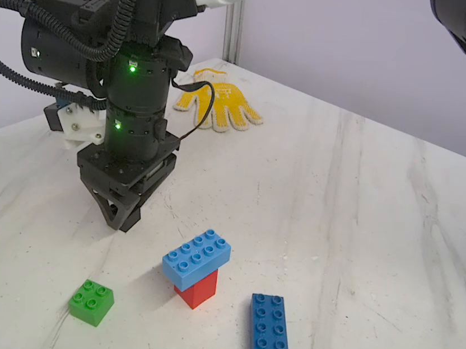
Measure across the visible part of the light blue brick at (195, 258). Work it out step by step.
Actual size ≈ 6.5 cm
Edge pixels: (168, 277), (224, 240)
Size in pixels = sqrt((224 - 168)^2 + (277 - 240)^2) = 67 px
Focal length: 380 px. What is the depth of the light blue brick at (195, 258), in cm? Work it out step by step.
Distance from the camera = focal length * actual size / size in pixels = 380 * 6.5 / 67 = 36.9 cm
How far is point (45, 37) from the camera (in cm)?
31.5
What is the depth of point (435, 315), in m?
0.406
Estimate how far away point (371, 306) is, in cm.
41.1
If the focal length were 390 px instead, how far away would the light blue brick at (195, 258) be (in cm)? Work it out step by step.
Distance from the camera = focal length * actual size / size in pixels = 390 * 6.5 / 67 = 37.8 cm
